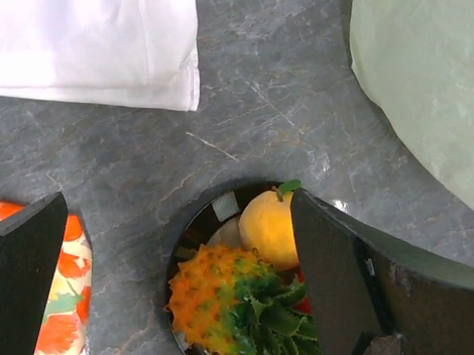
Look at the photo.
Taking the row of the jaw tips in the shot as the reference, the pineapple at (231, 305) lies below it.
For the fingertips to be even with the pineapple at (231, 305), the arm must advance 2.7 cm.
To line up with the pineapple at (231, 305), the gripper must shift right.
